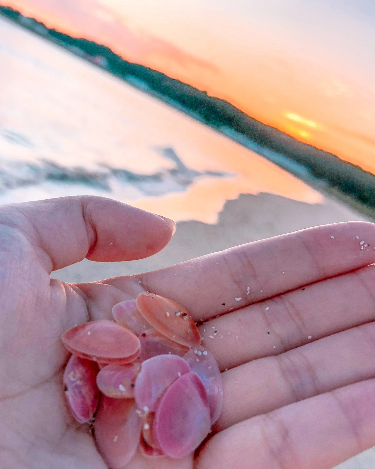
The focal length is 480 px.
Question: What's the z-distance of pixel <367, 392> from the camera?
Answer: 17.2 cm

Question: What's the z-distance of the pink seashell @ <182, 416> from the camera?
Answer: 16.2 cm

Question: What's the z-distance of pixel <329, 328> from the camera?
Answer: 20.6 cm

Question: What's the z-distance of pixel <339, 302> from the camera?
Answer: 21.2 cm

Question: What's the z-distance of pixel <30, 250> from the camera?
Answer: 17.4 cm

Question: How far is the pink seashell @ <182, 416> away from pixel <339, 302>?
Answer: 9.1 cm

